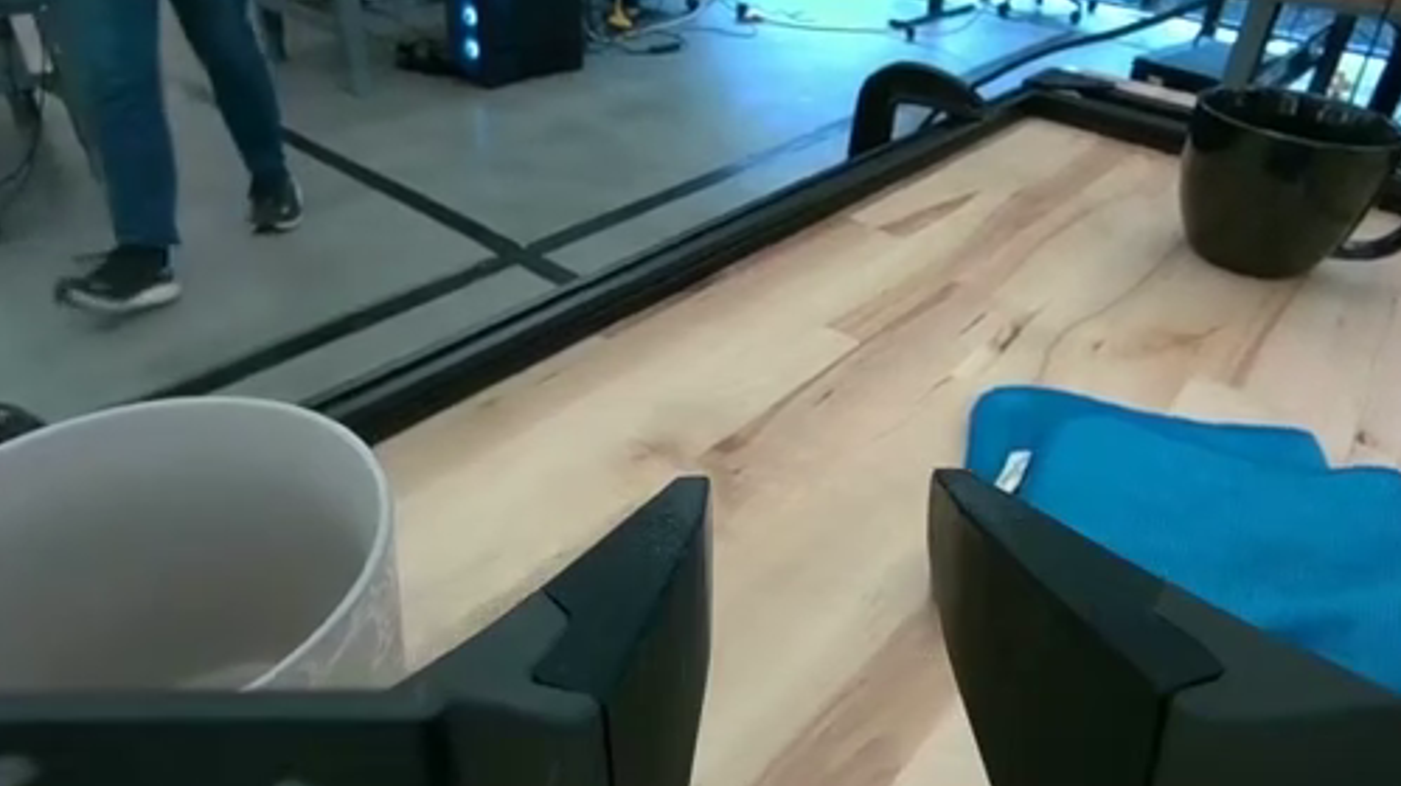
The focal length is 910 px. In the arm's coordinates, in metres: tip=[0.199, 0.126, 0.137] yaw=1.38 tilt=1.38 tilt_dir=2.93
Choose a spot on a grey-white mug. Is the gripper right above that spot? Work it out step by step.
Grey-white mug: pixel (108, 574)
Where the gripper would land: below the image
Offset right in the image ≈ -0.156 m
Offset up in the image ≈ 0.078 m
Image right, in the arm's axes = (cos(yaw), sin(yaw)) = (cos(1.38), sin(1.38)) = (0.190, 0.982)
Image up, in the arm's axes = (-sin(yaw), cos(yaw)) = (-0.982, 0.190)
Move = offset right * image right + offset up * image up = -0.156 * (0.190, 0.982) + 0.078 * (-0.982, 0.190) = (-0.106, -0.138) m
Goal = tip + move = (0.199, 0.126) + (-0.106, -0.138) = (0.093, -0.012) m
Distance to move = sqrt((-0.106)^2 + (-0.138)^2) = 0.174 m
Lined up (within 0.02 m)? 0.174 >= 0.02, so no
